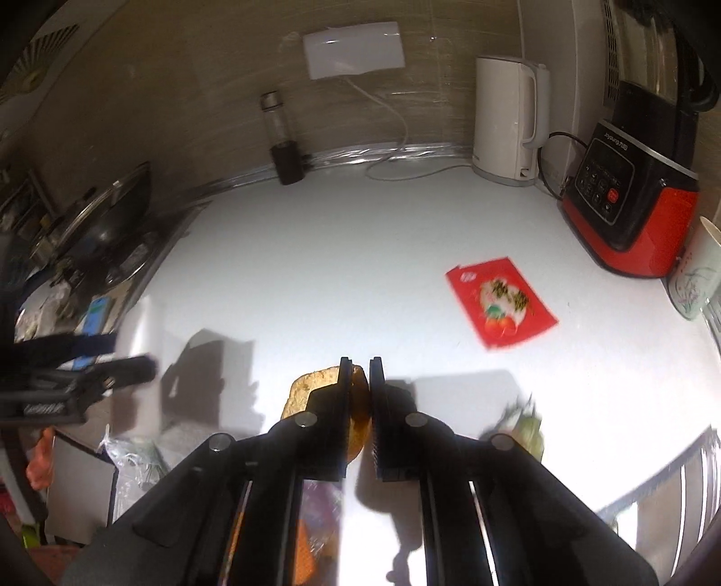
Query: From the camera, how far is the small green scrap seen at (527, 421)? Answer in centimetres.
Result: It's about 18.5 cm away.
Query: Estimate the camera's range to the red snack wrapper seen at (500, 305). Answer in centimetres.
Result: That's 27.4 cm.
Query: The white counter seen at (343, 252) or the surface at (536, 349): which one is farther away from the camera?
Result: The white counter seen at (343, 252), I'd say.
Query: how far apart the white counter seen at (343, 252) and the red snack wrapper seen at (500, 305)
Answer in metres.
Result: I get 0.218 m.
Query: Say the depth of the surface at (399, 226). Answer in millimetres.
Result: Roughly 403 mm from the viewpoint.
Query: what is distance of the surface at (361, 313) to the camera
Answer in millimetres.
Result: It's roughly 304 mm from the lens.
